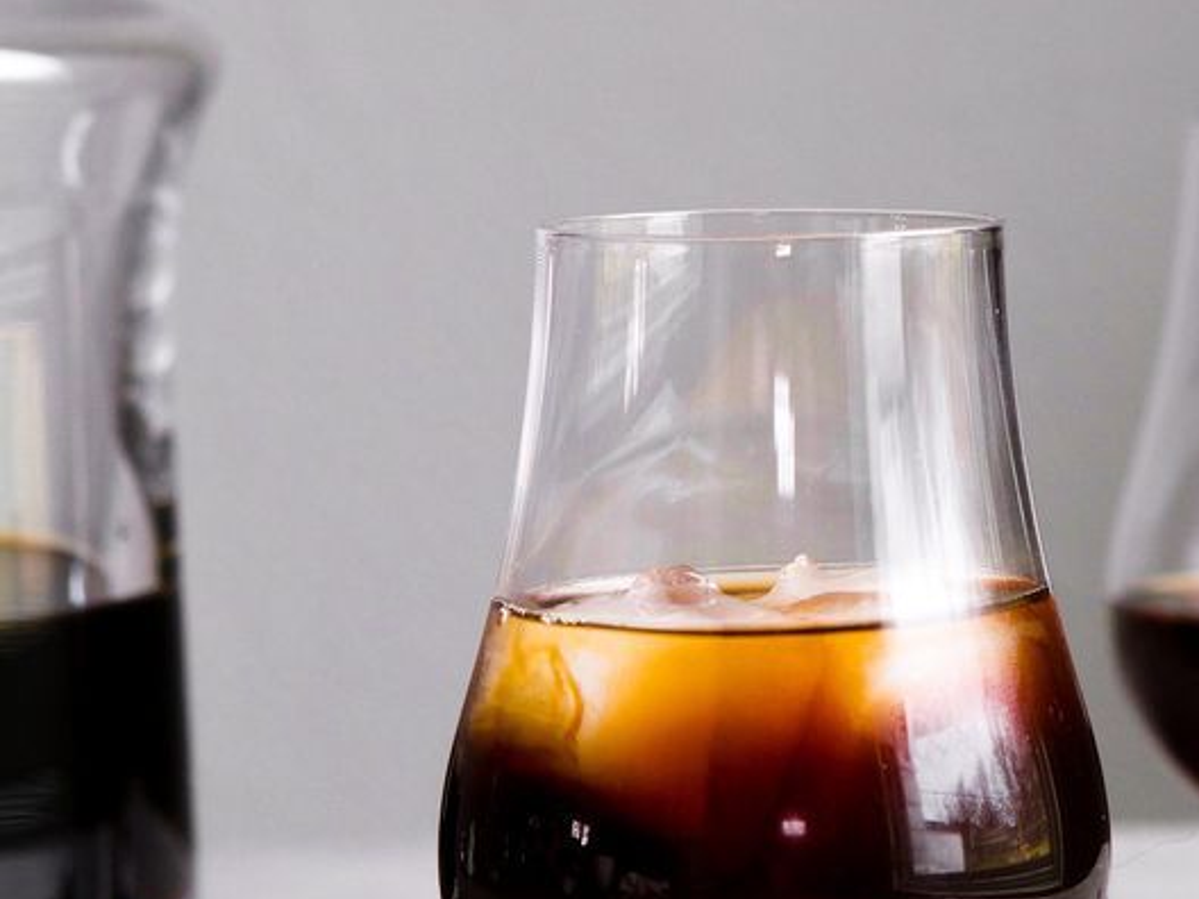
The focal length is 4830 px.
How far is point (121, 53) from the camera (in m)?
0.583
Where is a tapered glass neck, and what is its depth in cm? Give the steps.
Position in the image: (773, 407)
Edge pixels: (527, 393), (1013, 416)
Apparent size = √((1013 − 527)² + (416 − 393)²) = 487 px
Actual size ≈ 4.6 cm
Depth = focal length × actual size ÷ apparent size = 4830 × 4.6 ÷ 487 = 45.6 cm
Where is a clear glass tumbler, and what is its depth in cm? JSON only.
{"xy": [777, 793], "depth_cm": 45.0}
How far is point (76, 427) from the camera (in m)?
0.576
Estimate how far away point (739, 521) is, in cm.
45.8
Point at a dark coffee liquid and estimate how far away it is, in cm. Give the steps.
Position in the image: (777, 877)
Edge pixels: (441, 881), (1100, 872)
Apparent size = √((1100 − 441)² + (881 − 872)²) = 659 px
Actual size ≈ 6.2 cm
Depth = focal length × actual size ÷ apparent size = 4830 × 6.2 ÷ 659 = 45.4 cm
